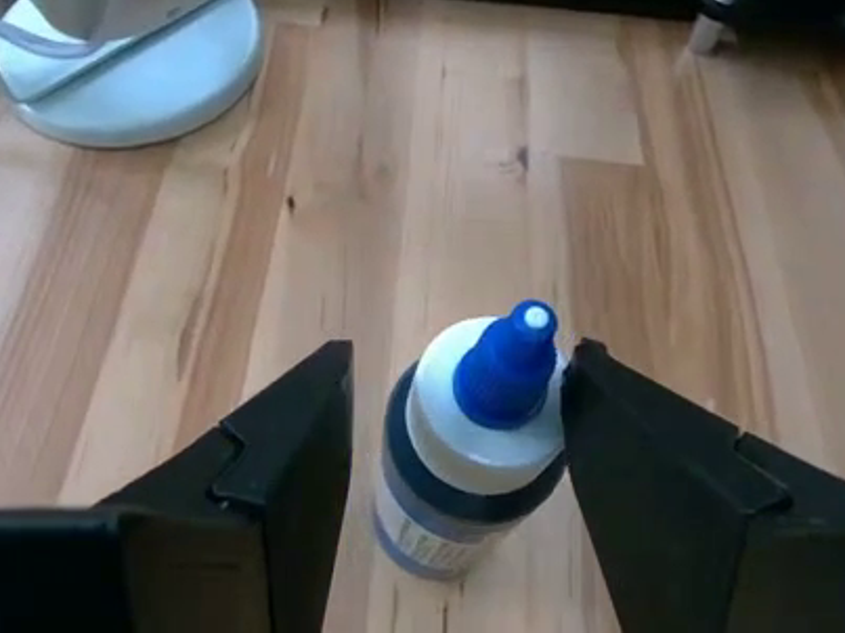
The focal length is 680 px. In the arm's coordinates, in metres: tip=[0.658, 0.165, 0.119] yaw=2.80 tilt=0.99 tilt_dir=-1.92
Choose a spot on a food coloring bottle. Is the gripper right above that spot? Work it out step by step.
Food coloring bottle: at (464, 455)
Going straight down, the gripper lands at: (470, 380)
Error right in the image ≈ 0.000 m
Error up in the image ≈ -0.011 m
Image right, in the arm's axes = (cos(yaw), sin(yaw)) = (cos(2.80), sin(2.80)) = (-0.942, 0.335)
Image up, in the arm's axes = (-sin(yaw), cos(yaw)) = (-0.335, -0.942)
Move = error right × image right + error up × image up = 0.000 × (-0.942, 0.335) + (-0.011) × (-0.335, -0.942) = (0.004, 0.010) m
Target = tip + move = (0.658, 0.165) + (0.004, 0.010) = (0.662, 0.175) m
Length of the move = √(0.004² + 0.010²) = 0.011 m
Lined up (within 0.02 m)? 0.011 < 0.02, so yes
